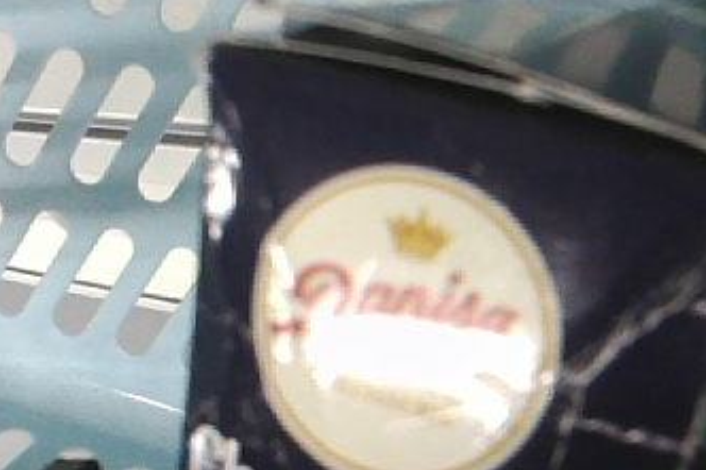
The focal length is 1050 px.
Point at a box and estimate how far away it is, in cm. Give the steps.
Position in the image: (434, 432)
Endpoints: (193, 380), (699, 428)
Size in pixels = √((699 - 193)² + (428 - 380)²) = 508 px
True size ≈ 4.1 cm
Depth = focal length × true size / size in pixels = 1050 × 4.1 / 508 = 8.5 cm
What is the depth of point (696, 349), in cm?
7.6
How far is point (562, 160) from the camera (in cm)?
7.5
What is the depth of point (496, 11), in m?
0.191
